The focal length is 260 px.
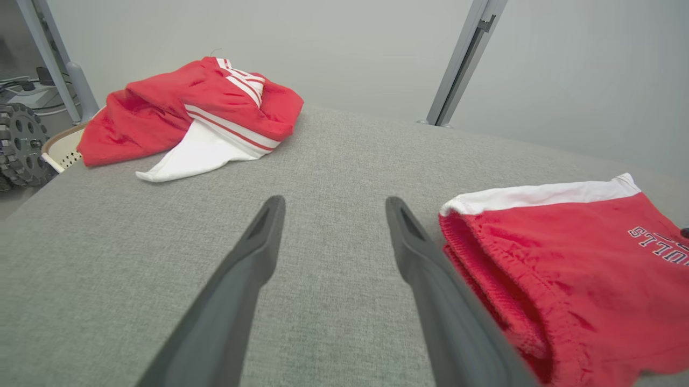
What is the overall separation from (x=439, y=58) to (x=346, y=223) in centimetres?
54.0

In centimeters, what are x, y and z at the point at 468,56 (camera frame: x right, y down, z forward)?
(28.9, -30.5, 61.0)

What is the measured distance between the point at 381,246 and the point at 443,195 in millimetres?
98

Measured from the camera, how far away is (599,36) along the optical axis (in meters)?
0.535

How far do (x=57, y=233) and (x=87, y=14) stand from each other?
0.717 metres

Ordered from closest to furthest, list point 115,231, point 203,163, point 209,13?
point 115,231 < point 203,163 < point 209,13

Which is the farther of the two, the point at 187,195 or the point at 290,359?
the point at 187,195

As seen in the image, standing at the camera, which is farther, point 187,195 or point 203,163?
point 203,163

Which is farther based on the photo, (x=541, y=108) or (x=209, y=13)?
(x=541, y=108)

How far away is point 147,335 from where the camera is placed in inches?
5.89

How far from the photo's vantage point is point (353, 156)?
0.991 ft

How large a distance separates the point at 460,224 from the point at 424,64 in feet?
1.724

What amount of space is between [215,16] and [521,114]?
775 mm

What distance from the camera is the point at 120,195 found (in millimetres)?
223

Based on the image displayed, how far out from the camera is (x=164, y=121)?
0.872 ft

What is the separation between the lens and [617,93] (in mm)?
602

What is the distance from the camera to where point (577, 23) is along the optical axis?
20.70 inches

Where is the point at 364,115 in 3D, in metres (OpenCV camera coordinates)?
(0.030, -0.106, 0.397)

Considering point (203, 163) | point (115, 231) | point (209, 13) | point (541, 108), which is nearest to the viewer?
point (115, 231)

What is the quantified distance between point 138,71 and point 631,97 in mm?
1250

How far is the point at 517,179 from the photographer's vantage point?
310 mm

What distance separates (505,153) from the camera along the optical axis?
366 millimetres

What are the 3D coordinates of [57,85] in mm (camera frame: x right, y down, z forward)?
(-876, -307, 750)
